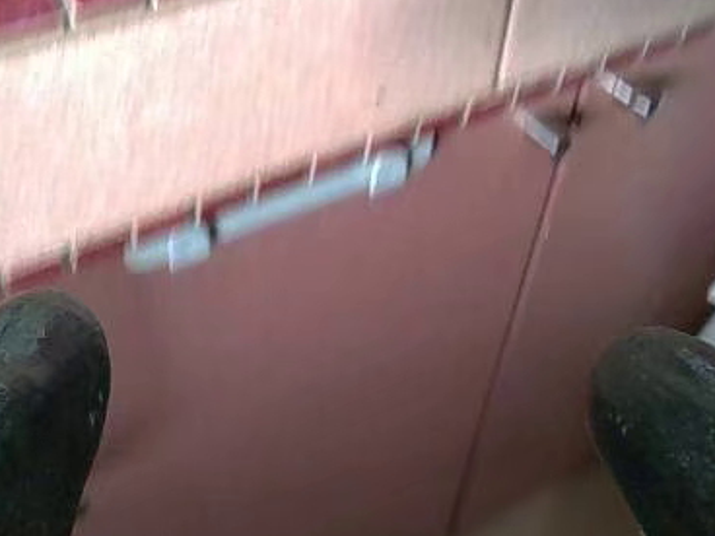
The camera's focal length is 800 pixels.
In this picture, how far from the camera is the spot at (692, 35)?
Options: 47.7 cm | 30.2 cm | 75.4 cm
30.2 cm
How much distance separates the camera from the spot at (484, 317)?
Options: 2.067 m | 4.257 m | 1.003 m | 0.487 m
0.487 m
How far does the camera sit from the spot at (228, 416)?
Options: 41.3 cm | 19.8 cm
41.3 cm
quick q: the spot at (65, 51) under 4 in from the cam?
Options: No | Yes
No
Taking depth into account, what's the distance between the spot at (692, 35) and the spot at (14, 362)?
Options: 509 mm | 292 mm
292 mm
